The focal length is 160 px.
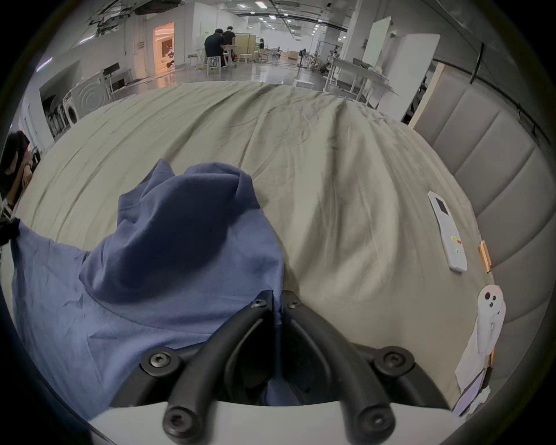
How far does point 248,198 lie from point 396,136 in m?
0.47

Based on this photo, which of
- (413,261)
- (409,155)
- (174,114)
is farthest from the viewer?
(409,155)

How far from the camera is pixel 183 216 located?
0.369ft

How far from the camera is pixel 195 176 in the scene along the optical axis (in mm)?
113

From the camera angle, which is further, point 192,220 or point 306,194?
point 306,194

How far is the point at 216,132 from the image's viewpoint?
0.21 metres

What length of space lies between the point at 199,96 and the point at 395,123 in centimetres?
65.1

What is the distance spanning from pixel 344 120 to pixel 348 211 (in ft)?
0.89

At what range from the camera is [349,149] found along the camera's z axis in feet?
0.75

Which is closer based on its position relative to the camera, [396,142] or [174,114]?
[174,114]

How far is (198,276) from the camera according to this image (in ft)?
0.36

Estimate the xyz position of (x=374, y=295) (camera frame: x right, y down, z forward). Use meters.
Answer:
(0.082, 0.062, 0.116)

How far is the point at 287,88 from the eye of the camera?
40.2cm

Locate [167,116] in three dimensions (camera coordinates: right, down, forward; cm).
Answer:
(-21.8, -20.9, 23.1)

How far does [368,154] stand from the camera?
9.19 inches

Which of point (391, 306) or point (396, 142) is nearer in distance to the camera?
point (391, 306)

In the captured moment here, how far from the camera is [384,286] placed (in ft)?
0.40

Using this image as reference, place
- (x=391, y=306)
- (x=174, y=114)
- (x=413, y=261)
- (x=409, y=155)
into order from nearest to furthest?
(x=391, y=306) → (x=413, y=261) → (x=174, y=114) → (x=409, y=155)

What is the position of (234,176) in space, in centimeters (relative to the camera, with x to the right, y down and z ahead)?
(-3.7, -4.0, 13.4)

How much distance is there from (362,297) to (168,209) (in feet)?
0.55

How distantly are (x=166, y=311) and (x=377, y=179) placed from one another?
27.3 centimetres

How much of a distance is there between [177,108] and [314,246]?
386mm

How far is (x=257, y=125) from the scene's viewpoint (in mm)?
229
